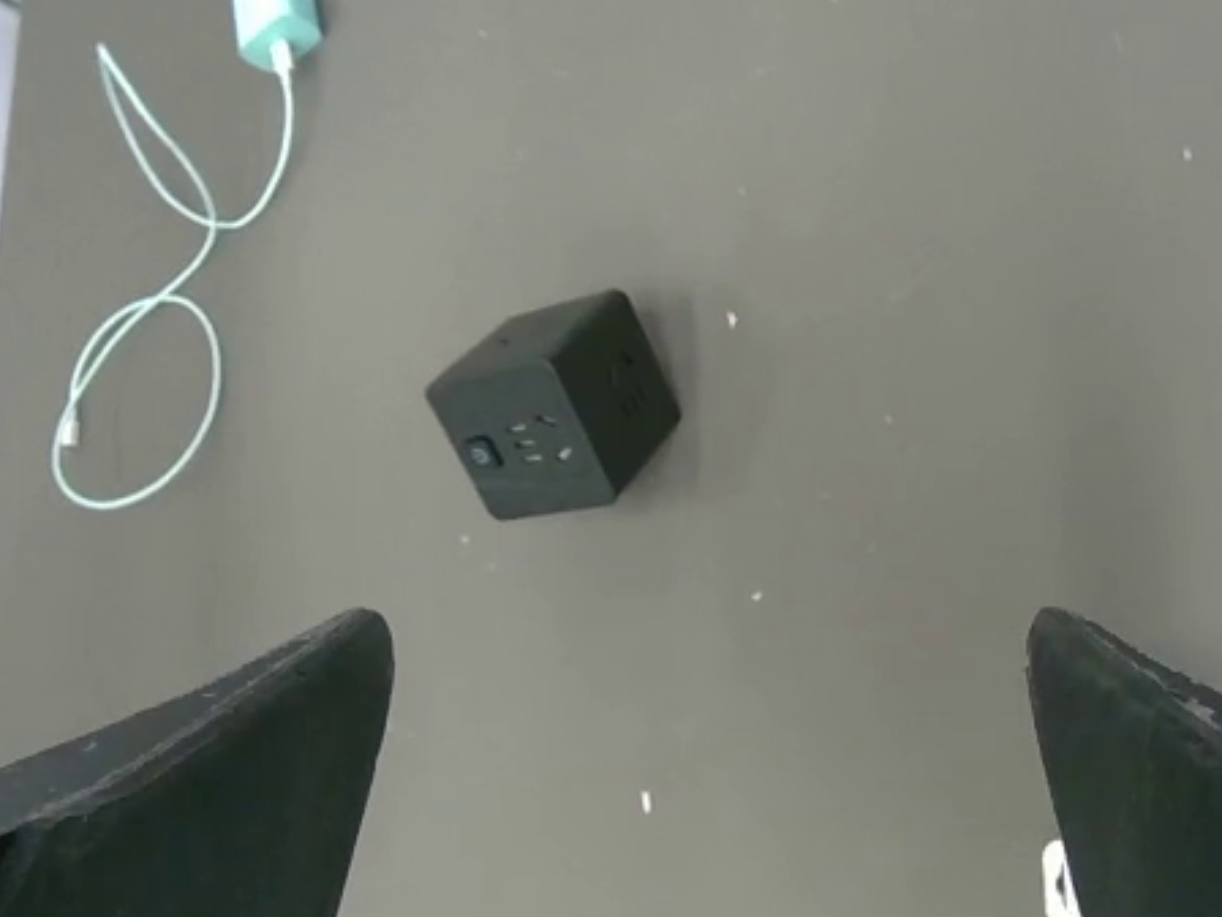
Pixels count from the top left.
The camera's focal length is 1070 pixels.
* **breadth of the cube at (556, 409):** 8.0 cm
* **more distant of the plug at (278, 28) / the cube at (556, 409):** The plug
